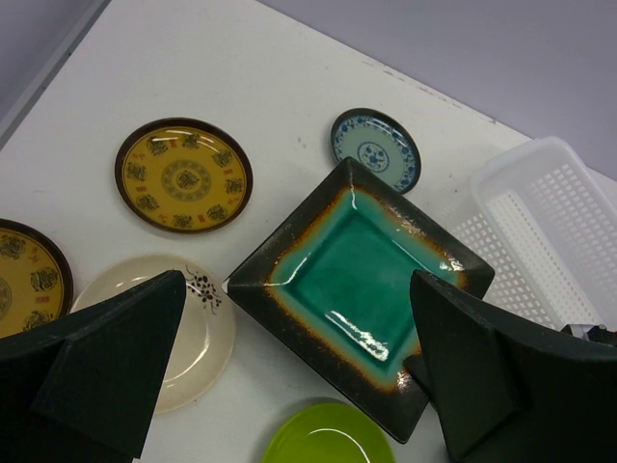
Order the teal plate at (371,280) and the surface at (395,165) by distance to the camera: which is closest? Reply in plain English.

It's the teal plate at (371,280).

If I'm looking through this camera, how far away is the surface at (317,143) (cm)? Reply in plain English.

It's roughly 53.1 cm from the lens.

Which sits further from the lens, the surface at (403,181) or the surface at (21,128)? Reply in plain English.

Farther: the surface at (403,181)

Checking: how far is the surface at (248,79) from my camera right now (cm)? Reply in plain English.

52.8 cm from the camera.

What is the true 3D distance from the teal plate at (371,280) to the surface at (395,165) (cm)? Reply in plain English.

Roughly 25.6 cm in a straight line.

Pick the nearer of the surface at (30,174) and the surface at (98,75). Reply in plain English.

Closer: the surface at (30,174)

